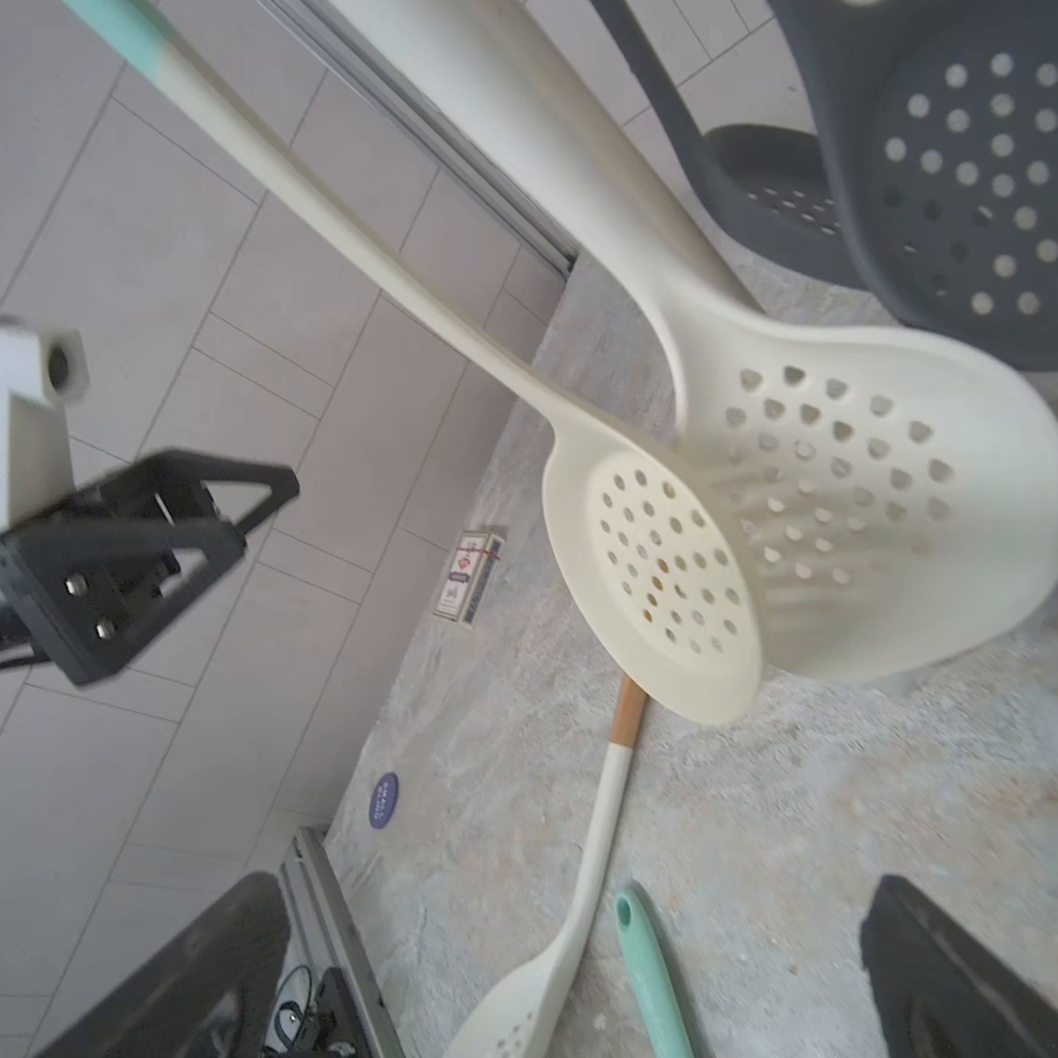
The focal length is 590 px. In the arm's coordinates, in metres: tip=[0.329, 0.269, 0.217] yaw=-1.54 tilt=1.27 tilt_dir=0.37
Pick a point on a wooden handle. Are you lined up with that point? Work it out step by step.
Wooden handle: pixel (628, 714)
Going straight down, the gripper lands at: (1006, 986)
Gap right in the image ~ -0.153 m
Gap up in the image ~ 0.138 m
Image right, in the arm's axes = (cos(yaw), sin(yaw)) = (cos(-1.54), sin(-1.54)) = (0.031, -1.000)
Image up, in the arm's axes = (-sin(yaw), cos(yaw)) = (1.000, 0.031)
Move = gap right * image right + gap up * image up = -0.153 * (0.031, -1.000) + 0.138 * (1.000, 0.031) = (0.133, 0.157) m
New position = tip + move = (0.329, 0.269) + (0.133, 0.157) = (0.462, 0.426) m
Distance to move = sqrt(0.133**2 + 0.157**2) = 0.206 m
Lined up (within 0.02 m)? 0.206 >= 0.02, so no
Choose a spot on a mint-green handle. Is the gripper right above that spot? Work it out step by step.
Mint-green handle: pixel (645, 964)
Going straight down, the gripper lands at: (1006, 986)
Gap right in the image ~ -0.157 m
Gap up in the image ~ 0.017 m
Image right, in the arm's axes = (cos(yaw), sin(yaw)) = (cos(-1.54), sin(-1.54)) = (0.031, -1.000)
Image up, in the arm's axes = (-sin(yaw), cos(yaw)) = (1.000, 0.031)
Move = gap right * image right + gap up * image up = -0.157 * (0.031, -1.000) + 0.017 * (1.000, 0.031) = (0.012, 0.158) m
New position = tip + move = (0.329, 0.269) + (0.012, 0.158) = (0.341, 0.427) m
Distance to move = sqrt(0.012**2 + 0.158**2) = 0.158 m
Lined up (within 0.02 m)? 0.158 >= 0.02, so no
